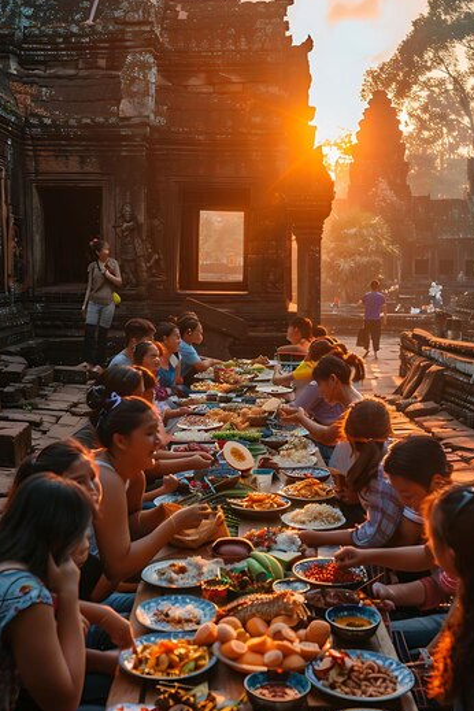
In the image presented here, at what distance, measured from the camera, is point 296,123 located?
16.0 meters

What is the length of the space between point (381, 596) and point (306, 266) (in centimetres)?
1304

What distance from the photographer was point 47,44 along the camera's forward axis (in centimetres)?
1495

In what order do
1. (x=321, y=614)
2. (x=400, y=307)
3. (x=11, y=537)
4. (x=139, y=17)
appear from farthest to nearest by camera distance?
1. (x=400, y=307)
2. (x=139, y=17)
3. (x=321, y=614)
4. (x=11, y=537)

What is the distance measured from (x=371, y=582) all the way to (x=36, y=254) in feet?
40.3

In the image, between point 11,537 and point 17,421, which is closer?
point 11,537

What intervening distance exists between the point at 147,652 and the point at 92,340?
10.1 m

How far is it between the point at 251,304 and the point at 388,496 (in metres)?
11.4

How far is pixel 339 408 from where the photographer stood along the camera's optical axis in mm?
6903

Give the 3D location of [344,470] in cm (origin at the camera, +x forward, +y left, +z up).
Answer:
(496, -66, -71)

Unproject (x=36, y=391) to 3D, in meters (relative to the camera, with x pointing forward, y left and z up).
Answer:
(10.86, 2.67, -0.47)

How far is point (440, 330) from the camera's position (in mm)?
20834

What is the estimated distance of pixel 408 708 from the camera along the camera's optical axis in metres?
2.55

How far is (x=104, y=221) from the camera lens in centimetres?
1497

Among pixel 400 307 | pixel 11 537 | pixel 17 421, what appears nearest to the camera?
pixel 11 537

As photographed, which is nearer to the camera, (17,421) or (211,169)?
(17,421)

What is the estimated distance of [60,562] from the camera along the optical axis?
8.40 feet

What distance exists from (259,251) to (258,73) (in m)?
3.46

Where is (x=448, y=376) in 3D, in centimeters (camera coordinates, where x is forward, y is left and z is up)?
(1105, -290, -28)

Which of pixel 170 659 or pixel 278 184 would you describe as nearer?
pixel 170 659

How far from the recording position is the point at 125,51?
49.1 feet

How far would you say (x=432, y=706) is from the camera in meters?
2.97

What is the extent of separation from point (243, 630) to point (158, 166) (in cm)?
1310
